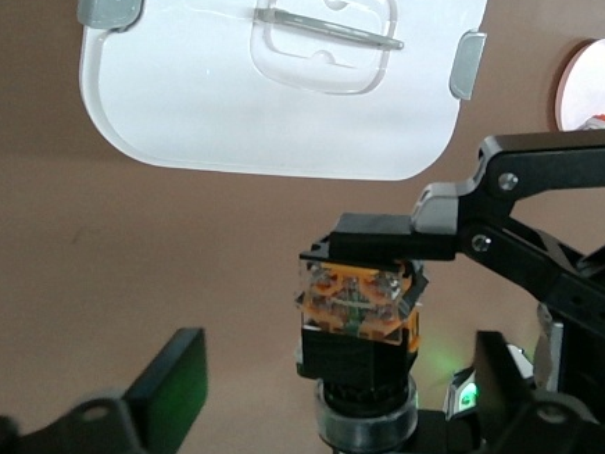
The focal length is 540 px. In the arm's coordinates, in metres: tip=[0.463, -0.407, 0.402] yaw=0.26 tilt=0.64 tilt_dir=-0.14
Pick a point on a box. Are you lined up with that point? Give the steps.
Box: at (286, 18)
Spot straight below the gripper: (339, 366)
Offset right in the picture ≈ 0.109 m, ignoring height (the point only appears left of the landing spot because of the viewpoint)
Offset up in the picture ≈ 0.087 m
Picture right, in the arm's axes = (cos(yaw), sin(yaw)) = (cos(0.26), sin(0.26)) = (0.966, 0.257)
Picture up, in the arm's axes = (-sin(yaw), cos(yaw)) = (-0.257, 0.966)
Move = offset right × picture right + offset up × picture up = 0.109 × (0.966, 0.257) + 0.087 × (-0.257, 0.966) = (0.083, 0.112) m
Goal = tip + move = (0.463, -0.407) + (0.083, 0.112) = (0.546, -0.295) m
Length of the move = √(0.083² + 0.112²) = 0.139 m
Lined up (within 0.02 m)? 0.139 ≥ 0.02, so no
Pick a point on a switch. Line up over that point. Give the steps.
Switch: at (357, 313)
Spot straight below the gripper: (339, 366)
Offset right in the picture ≈ 0.004 m
Offset up in the picture ≈ 0.020 m
Picture right, in the arm's axes = (cos(yaw), sin(yaw)) = (cos(0.26), sin(0.26)) = (0.966, 0.257)
Picture up, in the arm's axes = (-sin(yaw), cos(yaw)) = (-0.257, 0.966)
Move = offset right × picture right + offset up × picture up = 0.004 × (0.966, 0.257) + 0.020 × (-0.257, 0.966) = (-0.001, 0.020) m
Goal = tip + move = (0.463, -0.407) + (-0.001, 0.020) = (0.462, -0.387) m
Length of the move = √((-0.001)² + 0.020²) = 0.02002 m
Lined up to begin with (within 0.02 m)? 0.02002 ≥ 0.02, so no
